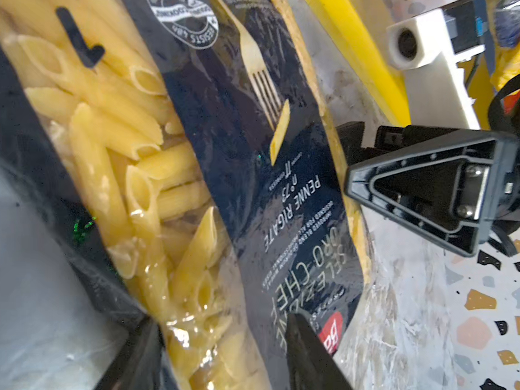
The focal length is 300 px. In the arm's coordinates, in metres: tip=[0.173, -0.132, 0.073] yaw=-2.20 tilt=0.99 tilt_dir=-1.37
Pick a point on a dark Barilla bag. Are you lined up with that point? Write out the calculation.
Dark Barilla bag: pixel (122, 66)
Going straight down, the gripper lands at: (182, 325)
Error right in the image ≈ -0.026 m
Error up in the image ≈ 0.085 m
Image right, in the arm's axes = (cos(yaw), sin(yaw)) = (cos(-2.20), sin(-2.20)) = (-0.589, -0.808)
Image up, in the arm's axes = (-sin(yaw), cos(yaw)) = (0.808, -0.589)
Move = error right · image right + error up · image up = -0.026 · (-0.589, -0.808) + 0.085 · (0.808, -0.589) = (0.084, -0.029) m
Goal = tip + move = (0.173, -0.132) + (0.084, -0.029) = (0.257, -0.161) m
Length of the move = √(0.084² + (-0.029)²) = 0.089 m
Lined up (within 0.02 m)? 0.089 ≥ 0.02, so no
